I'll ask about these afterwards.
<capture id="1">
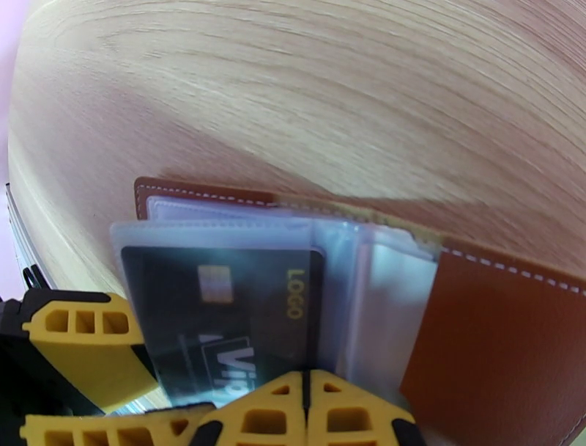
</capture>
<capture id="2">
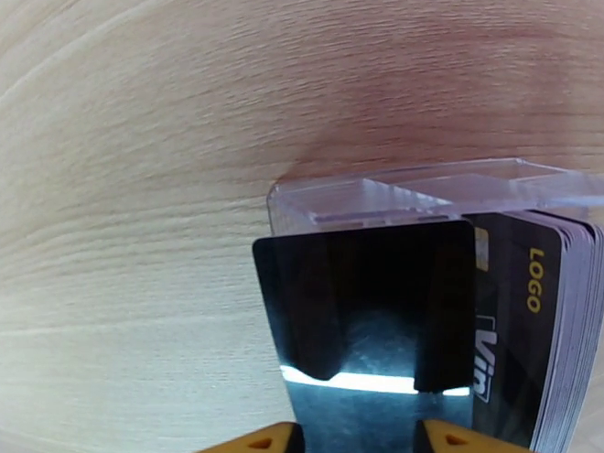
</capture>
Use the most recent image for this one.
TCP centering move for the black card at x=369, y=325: Right 1 millimetre, up 23 millimetres.
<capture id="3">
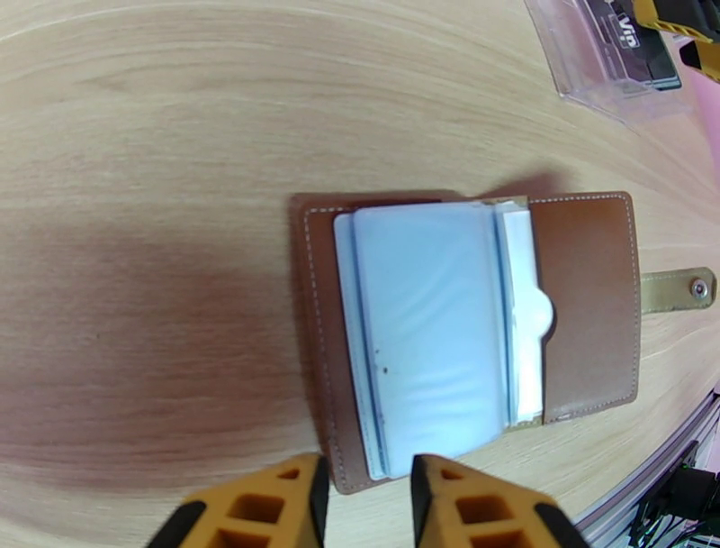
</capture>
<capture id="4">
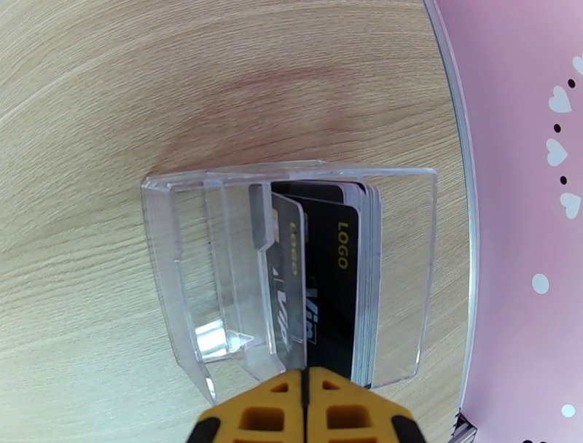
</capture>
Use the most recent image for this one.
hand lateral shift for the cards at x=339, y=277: Right 9 millimetres.
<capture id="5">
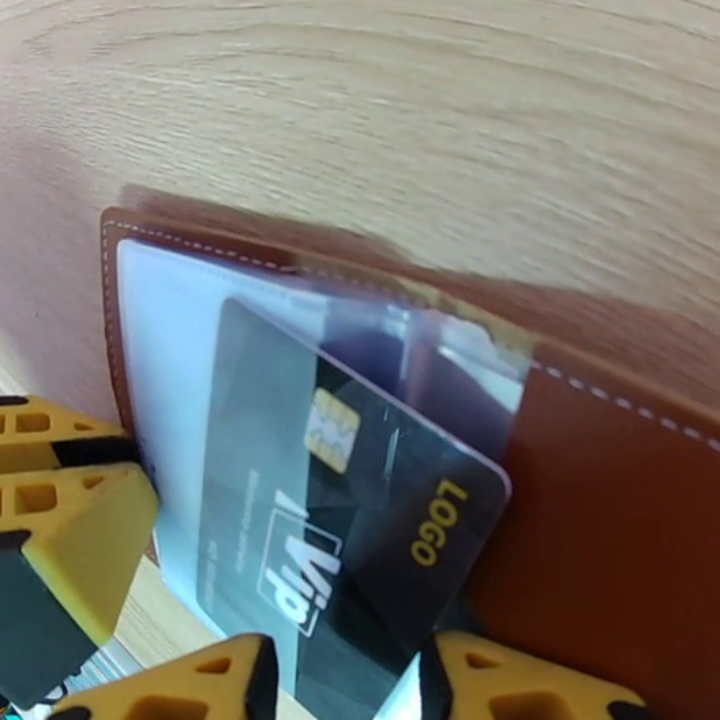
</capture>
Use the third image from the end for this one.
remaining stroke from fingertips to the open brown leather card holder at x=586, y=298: 69 millimetres.
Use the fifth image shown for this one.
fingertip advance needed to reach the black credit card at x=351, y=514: 11 millimetres.
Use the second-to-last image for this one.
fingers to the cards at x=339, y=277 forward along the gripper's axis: 17 millimetres.
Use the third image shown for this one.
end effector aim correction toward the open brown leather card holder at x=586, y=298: Right 97 millimetres, up 11 millimetres.
